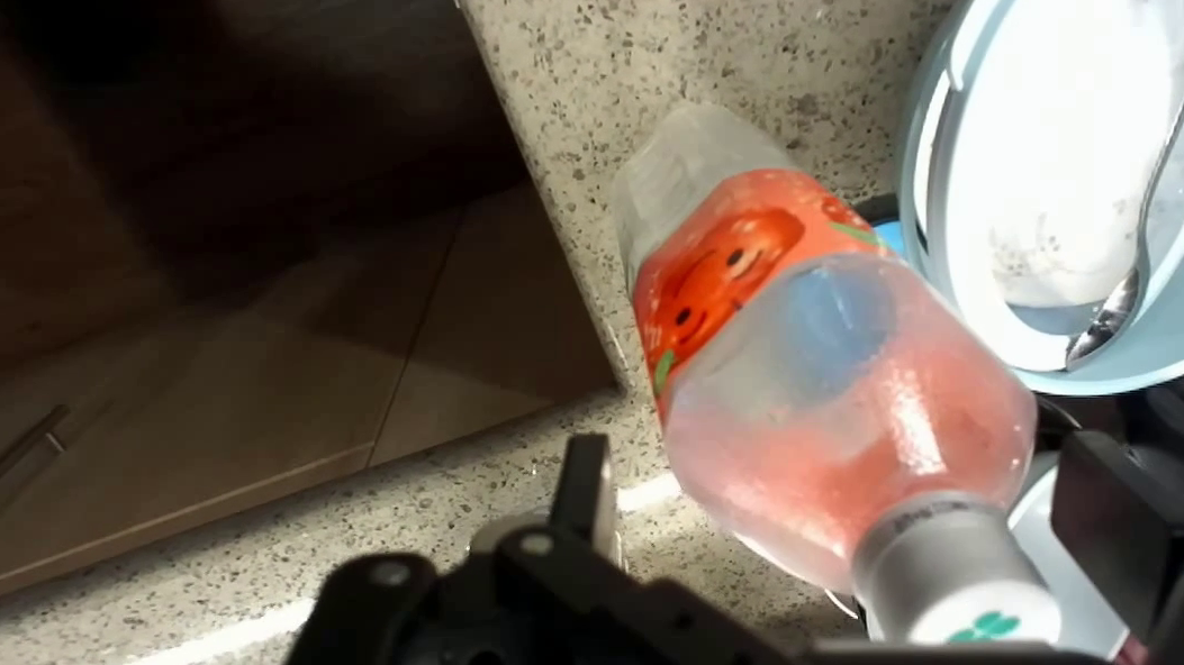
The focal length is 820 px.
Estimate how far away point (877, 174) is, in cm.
42.1
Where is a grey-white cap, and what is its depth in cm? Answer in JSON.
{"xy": [949, 566], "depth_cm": 14.6}
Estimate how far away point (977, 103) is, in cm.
29.5
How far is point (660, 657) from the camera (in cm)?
8.6
